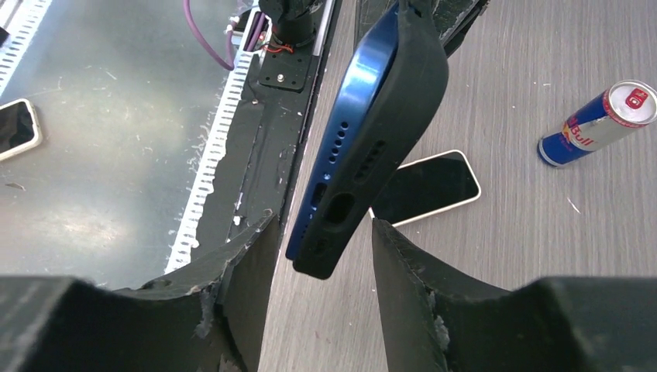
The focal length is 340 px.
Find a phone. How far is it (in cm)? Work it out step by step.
Position in the image: (431, 185)
Opposite edges: (412, 162), (430, 215)
Span in pixels = √((430 - 412)² + (215 - 162)²) = 56 px
Actual span ≈ 7.7 cm
Depth = focal length × actual span / span in pixels = 340 × 7.7 / 56 = 46.8 cm
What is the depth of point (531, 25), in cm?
53.3
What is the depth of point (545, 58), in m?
0.515
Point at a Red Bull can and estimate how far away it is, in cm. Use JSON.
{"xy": [621, 111], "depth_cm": 34.1}
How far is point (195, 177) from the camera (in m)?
0.465
